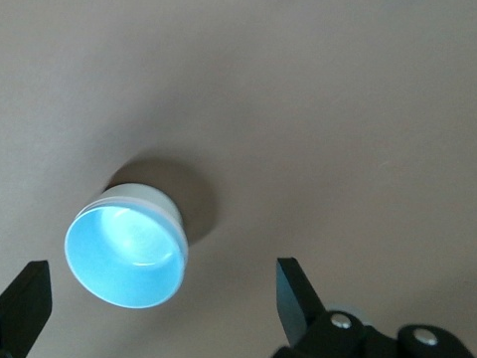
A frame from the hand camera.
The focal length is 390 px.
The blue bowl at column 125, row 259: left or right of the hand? left
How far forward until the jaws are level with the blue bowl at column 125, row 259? approx. 0.228 m
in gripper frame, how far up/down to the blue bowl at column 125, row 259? 0.108 m down
